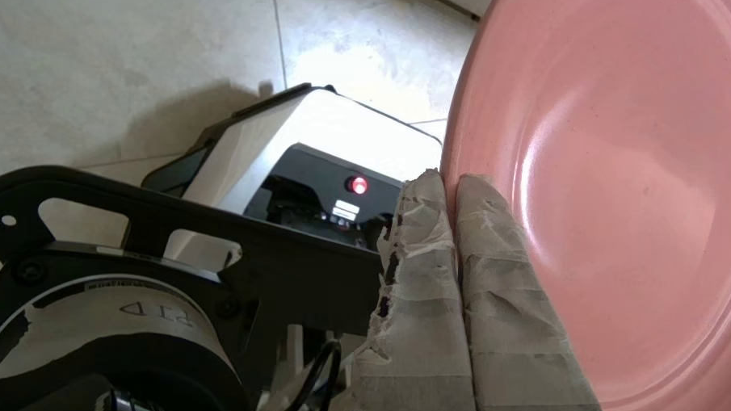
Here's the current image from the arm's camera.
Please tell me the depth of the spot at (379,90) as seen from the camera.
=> The depth is 108.4 cm.
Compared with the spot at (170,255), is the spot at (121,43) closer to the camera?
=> no
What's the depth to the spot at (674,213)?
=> It's 19.3 cm away.
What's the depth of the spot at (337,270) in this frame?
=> The spot at (337,270) sits about 28.6 cm away.
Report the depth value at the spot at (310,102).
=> The depth is 79.1 cm.
